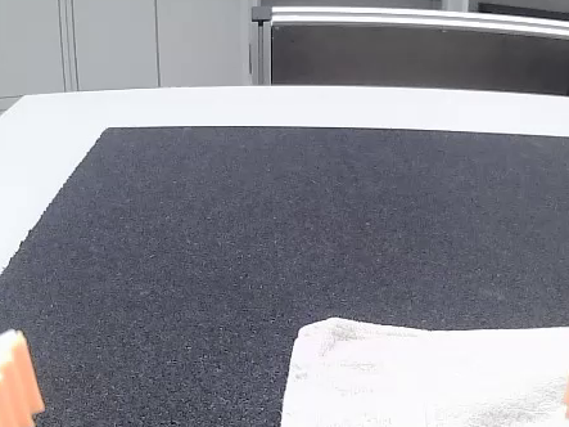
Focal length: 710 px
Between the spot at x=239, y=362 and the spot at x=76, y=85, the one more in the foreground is the spot at x=239, y=362.
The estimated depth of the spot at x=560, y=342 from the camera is 459 mm.
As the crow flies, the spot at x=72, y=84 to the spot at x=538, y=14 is 2582 mm.
